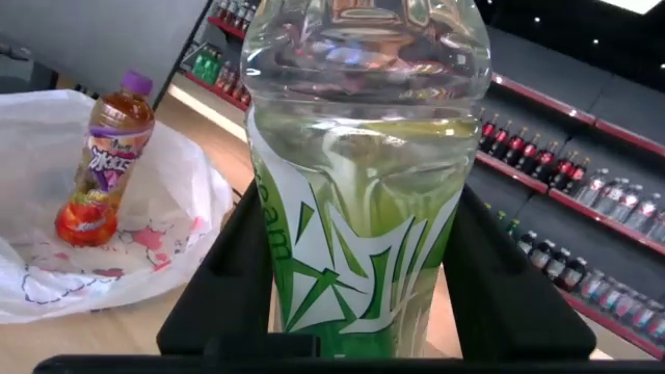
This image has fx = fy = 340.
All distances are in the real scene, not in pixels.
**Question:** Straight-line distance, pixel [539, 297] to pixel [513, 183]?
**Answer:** roughly 1.97 m

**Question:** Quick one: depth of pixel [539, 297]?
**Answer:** Maybe 0.07 m.

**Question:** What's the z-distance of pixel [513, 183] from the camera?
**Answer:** The depth is 1.81 m.

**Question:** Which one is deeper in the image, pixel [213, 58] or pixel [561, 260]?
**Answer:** It would be pixel [213, 58].

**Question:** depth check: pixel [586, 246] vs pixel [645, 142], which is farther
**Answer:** The more distant is pixel [586, 246].

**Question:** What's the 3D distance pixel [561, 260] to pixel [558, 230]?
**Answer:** 0.17 m or so.

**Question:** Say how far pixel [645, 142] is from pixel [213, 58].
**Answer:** Just about 2.26 m.

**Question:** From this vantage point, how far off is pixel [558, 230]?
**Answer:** 1.71 m.

